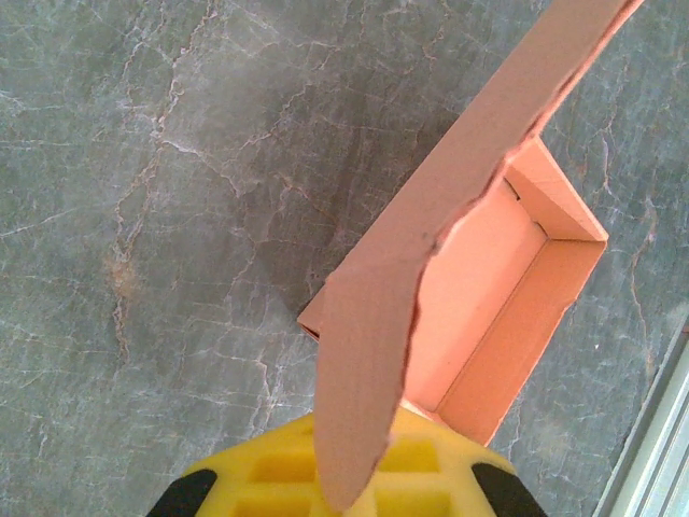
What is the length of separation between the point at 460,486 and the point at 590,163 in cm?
29.4

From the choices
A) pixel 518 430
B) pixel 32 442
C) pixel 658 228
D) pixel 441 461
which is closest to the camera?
pixel 441 461

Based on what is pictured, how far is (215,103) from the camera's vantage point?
190mm

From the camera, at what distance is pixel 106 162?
0.571 ft

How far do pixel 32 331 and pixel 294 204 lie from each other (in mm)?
122

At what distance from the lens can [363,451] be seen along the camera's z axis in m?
0.056

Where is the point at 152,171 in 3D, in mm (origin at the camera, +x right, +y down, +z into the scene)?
(-80, -38, 181)

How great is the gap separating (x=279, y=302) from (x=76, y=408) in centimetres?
9.6

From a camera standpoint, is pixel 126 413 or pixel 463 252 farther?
pixel 463 252

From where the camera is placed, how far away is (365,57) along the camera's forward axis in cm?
21.8

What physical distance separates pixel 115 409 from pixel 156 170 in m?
0.104

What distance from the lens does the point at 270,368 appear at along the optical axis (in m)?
0.207

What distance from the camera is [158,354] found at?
186mm

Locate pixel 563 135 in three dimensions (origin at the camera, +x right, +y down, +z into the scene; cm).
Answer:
(14.8, -8.2, 27.8)

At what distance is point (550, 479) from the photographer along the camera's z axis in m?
0.292

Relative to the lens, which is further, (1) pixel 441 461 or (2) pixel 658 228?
(2) pixel 658 228

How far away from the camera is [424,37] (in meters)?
0.232

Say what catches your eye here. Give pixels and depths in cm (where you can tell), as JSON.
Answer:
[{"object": "card", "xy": [431, 215]}, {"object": "tray", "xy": [484, 292], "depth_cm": 24.1}]
